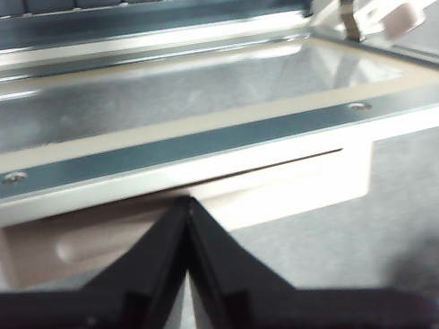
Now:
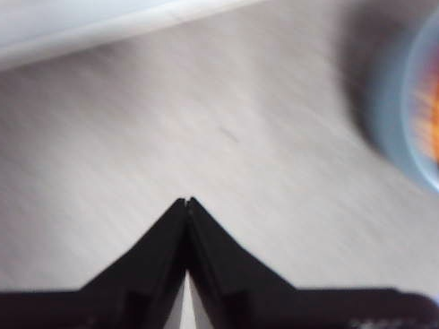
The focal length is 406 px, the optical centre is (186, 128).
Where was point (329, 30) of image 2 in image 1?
[376, 283]
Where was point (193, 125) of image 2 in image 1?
out of view
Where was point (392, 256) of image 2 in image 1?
out of view
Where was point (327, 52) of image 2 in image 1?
hidden
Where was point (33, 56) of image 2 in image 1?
hidden
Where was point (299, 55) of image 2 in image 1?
hidden
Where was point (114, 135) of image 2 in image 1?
out of view
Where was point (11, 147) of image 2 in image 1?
out of view
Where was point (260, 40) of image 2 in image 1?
hidden
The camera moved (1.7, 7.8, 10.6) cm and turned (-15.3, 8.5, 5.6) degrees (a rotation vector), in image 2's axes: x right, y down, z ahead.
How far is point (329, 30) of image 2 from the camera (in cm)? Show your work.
In image 1: (376, 283)
Lens distortion: small
With the camera's turn undone = (376, 283) rotated by (15.3, -8.5, -5.6) degrees = (306, 149)
Parallax in y = 149 - 30 = 119 px
Pixels from centre = 149 - 128 = 21 px
Depth = (focal length * move down - pixels from centre * move ahead) / parallax = (406 * 7.8 - 21 * 10.6) / 119 = (3166.8 - 222.6) / 119 = 2944.2 / 119 = 24.7 cm
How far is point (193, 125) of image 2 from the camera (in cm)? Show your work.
In image 1: out of view, so can't triangulate
Depth by eye ≈ 22.4 cm
